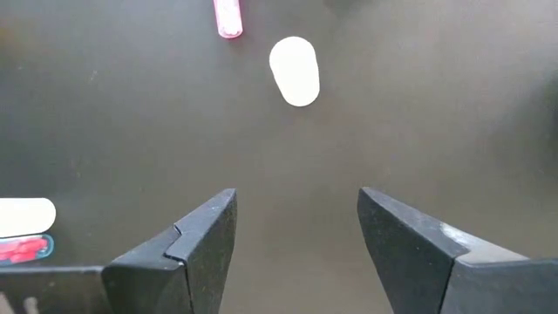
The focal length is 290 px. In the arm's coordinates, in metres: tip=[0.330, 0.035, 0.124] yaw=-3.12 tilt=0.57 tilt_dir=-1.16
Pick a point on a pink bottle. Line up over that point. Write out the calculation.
Pink bottle: at (225, 25)
Where the gripper would land: (328, 204)
Offset right in the image: about -0.087 m
Offset up in the image: about 0.161 m
Image right, in the arm's axes = (cos(yaw), sin(yaw)) = (cos(-3.12), sin(-3.12)) = (-1.000, -0.022)
Image up, in the arm's axes = (-sin(yaw), cos(yaw)) = (0.022, -1.000)
Move = offset right * image right + offset up * image up = -0.087 * (-1.000, -0.022) + 0.161 * (0.022, -1.000) = (0.091, -0.159) m
Target = tip + move = (0.330, 0.035) + (0.091, -0.159) = (0.421, -0.124) m
Length of the move = sqrt(0.091^2 + (-0.159)^2) = 0.183 m
Lined up already (within 0.02 m)? 0.183 >= 0.02, so no
